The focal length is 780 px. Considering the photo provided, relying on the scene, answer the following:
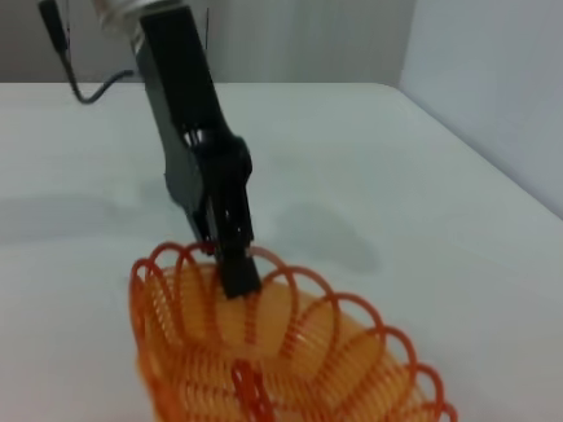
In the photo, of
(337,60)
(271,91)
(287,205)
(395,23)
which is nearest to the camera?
(287,205)

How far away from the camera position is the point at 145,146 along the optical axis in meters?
0.693

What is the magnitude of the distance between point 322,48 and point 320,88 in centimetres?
35.1

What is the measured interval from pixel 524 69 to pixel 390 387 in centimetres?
42.3

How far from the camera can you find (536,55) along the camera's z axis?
2.280ft

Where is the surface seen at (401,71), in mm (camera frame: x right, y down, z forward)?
(142, -164, 929)

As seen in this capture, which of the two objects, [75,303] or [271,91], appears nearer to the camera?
[75,303]

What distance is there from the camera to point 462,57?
2.629 ft

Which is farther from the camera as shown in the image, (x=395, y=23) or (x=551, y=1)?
(x=395, y=23)

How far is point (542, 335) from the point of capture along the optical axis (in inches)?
20.52

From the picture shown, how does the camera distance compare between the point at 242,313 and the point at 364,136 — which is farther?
the point at 364,136

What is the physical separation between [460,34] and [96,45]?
114.6 centimetres

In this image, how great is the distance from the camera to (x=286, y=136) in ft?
2.486

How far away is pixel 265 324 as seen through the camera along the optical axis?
16.52 inches

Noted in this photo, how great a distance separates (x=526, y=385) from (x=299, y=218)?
21.9 centimetres

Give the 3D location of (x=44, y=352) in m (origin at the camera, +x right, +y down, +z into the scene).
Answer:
(-0.132, 0.079, 0.439)

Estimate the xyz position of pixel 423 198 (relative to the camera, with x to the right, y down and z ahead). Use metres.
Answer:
(0.123, -0.011, 0.678)

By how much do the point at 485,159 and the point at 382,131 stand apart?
0.349ft

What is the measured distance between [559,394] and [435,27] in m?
0.487

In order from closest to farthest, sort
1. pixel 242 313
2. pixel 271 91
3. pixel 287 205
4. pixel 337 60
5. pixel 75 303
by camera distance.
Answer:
pixel 242 313 < pixel 75 303 < pixel 287 205 < pixel 271 91 < pixel 337 60

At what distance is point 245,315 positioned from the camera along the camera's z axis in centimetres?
42.0

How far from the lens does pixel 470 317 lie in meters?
0.528

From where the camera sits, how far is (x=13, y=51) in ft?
5.647
